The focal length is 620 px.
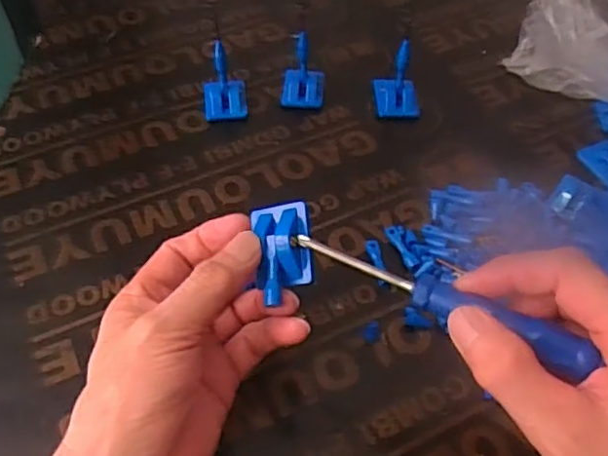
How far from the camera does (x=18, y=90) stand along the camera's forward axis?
1.785 feet

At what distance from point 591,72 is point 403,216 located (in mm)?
202

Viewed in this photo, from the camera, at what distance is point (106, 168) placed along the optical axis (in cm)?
48.5

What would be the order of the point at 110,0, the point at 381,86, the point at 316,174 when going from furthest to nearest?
the point at 110,0, the point at 381,86, the point at 316,174

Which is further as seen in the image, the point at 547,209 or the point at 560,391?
the point at 547,209

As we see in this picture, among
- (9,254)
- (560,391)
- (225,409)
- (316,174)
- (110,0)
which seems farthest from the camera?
(110,0)

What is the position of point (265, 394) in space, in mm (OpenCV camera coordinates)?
(-23, 100, 375)

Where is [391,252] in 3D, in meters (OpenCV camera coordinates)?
(0.062, 0.018, 0.443)

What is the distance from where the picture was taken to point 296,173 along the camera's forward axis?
48.6cm

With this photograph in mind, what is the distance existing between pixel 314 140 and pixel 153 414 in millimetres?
295

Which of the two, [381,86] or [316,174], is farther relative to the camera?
[381,86]

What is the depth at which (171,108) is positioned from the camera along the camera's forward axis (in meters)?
0.529

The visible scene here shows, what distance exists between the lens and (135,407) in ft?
0.879

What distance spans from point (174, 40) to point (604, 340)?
47.4cm

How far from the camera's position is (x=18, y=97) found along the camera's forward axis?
1.763ft

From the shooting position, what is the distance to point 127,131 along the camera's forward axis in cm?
51.1

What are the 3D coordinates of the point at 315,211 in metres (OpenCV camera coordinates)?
(0.008, -0.012, 0.459)

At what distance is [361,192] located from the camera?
474 mm

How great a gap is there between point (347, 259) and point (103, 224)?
218mm

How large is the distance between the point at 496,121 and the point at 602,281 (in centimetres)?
29.4

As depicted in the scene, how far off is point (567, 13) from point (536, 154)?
0.111 metres

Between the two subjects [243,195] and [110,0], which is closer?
[243,195]

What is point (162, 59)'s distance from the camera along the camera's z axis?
568 mm
